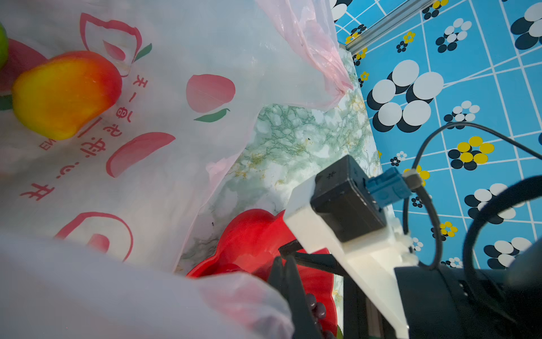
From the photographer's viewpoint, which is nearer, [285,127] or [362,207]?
[362,207]

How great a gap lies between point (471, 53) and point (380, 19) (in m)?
0.271

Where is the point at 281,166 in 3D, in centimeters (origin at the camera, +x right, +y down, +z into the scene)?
(-0.2, 1.6, 35.2)

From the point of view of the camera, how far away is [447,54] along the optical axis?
1.809 feet

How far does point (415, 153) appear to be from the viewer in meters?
0.642

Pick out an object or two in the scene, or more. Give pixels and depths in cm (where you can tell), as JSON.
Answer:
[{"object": "yellow-orange mango", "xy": [66, 93], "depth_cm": 15.5}, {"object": "pale-pink plastic bag", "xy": [190, 44]}]

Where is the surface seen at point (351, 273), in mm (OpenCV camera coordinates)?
(36, 57, 99)

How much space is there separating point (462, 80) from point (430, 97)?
0.080m

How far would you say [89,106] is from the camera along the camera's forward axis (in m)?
0.167

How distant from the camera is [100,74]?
0.173 meters

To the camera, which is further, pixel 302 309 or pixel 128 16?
pixel 128 16

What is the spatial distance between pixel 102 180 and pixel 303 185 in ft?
0.657

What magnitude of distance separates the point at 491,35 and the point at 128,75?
0.795 metres

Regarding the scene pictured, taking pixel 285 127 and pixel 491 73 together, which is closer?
pixel 285 127

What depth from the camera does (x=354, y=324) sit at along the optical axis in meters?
0.111

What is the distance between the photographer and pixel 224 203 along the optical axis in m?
0.266

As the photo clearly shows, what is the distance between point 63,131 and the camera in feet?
0.520

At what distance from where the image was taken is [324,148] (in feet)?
1.499
